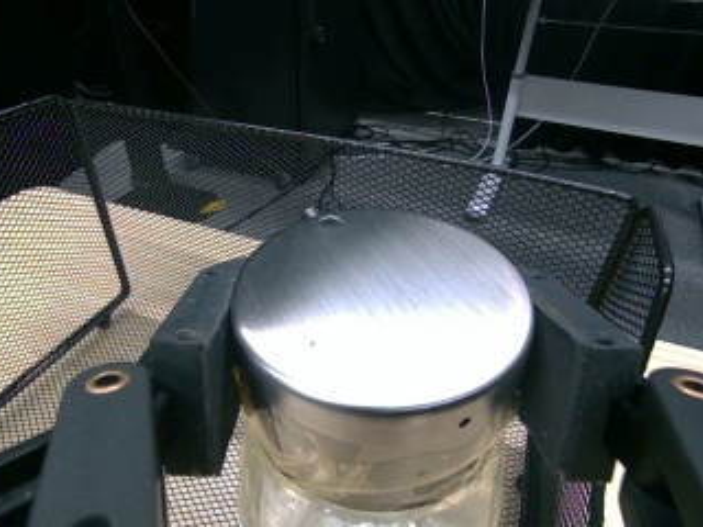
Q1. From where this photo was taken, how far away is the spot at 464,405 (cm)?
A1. The camera is 5.8 cm from the spot at 464,405.

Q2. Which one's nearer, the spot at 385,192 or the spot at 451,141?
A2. The spot at 385,192 is closest.

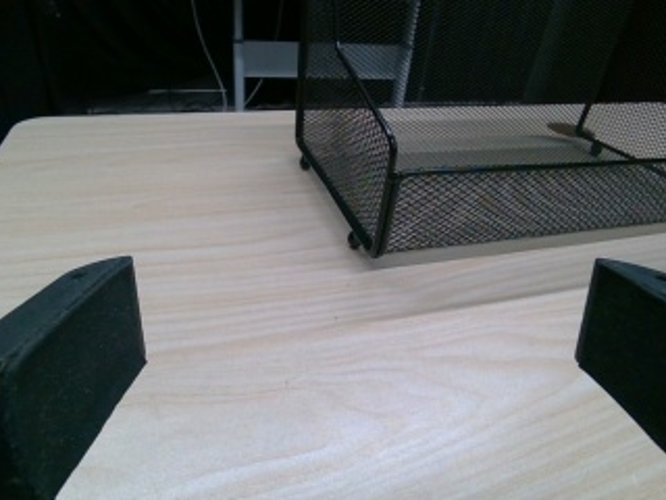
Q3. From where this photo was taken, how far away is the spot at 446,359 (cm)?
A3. The camera is 20.9 cm from the spot at 446,359.

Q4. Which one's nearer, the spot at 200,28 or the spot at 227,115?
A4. The spot at 227,115 is closest.

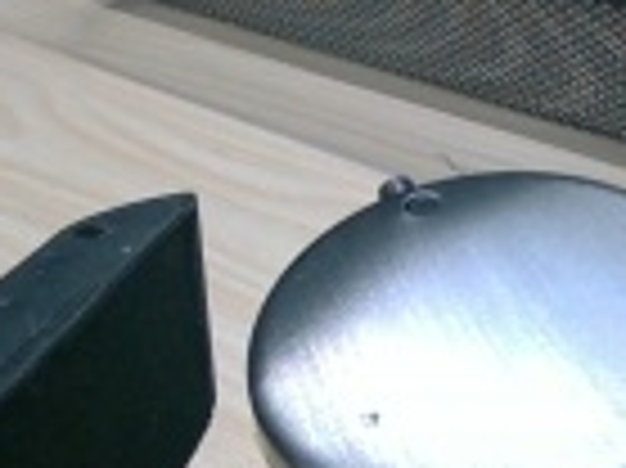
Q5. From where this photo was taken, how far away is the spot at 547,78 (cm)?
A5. The camera is 29.5 cm from the spot at 547,78.

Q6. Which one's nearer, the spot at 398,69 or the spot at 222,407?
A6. The spot at 222,407 is closest.

